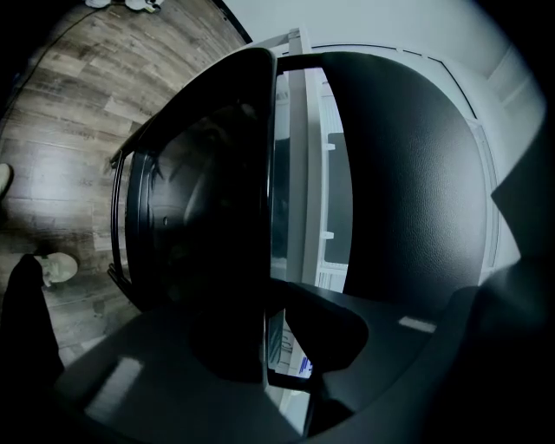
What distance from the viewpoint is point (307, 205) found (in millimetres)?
211

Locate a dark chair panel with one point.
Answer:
(199,207)

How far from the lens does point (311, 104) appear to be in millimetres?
202

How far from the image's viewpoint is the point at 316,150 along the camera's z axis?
204mm

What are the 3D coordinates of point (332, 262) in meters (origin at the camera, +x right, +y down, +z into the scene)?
(0.340, 0.244, 0.724)

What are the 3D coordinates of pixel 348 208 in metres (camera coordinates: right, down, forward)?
(0.411, -0.073, 0.682)

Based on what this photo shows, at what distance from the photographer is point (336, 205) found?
0.704 meters

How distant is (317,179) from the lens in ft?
0.672

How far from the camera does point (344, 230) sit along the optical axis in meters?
0.691

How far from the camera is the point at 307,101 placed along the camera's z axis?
0.663 ft

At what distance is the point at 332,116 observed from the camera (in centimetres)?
71.3

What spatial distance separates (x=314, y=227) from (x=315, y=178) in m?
0.082
